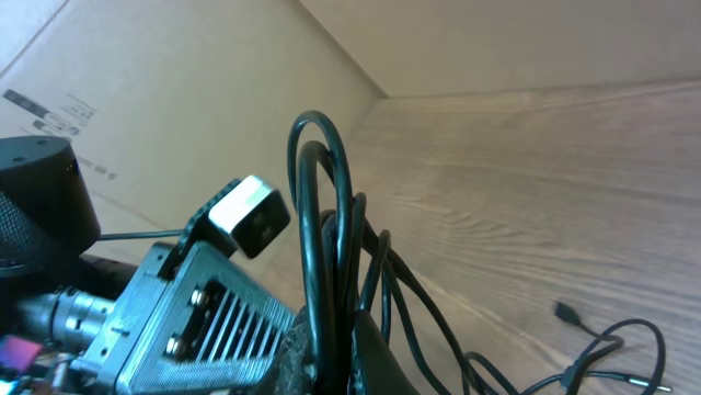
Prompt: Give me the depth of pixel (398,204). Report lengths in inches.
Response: 28.5 in.

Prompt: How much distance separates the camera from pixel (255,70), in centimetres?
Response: 86.7 cm.

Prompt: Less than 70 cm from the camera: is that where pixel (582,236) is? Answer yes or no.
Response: Yes.

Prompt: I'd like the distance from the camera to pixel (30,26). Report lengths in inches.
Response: 25.9 in.

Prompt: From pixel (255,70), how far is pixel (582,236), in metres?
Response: 0.759 m.

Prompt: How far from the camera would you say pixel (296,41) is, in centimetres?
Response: 89.9 cm.

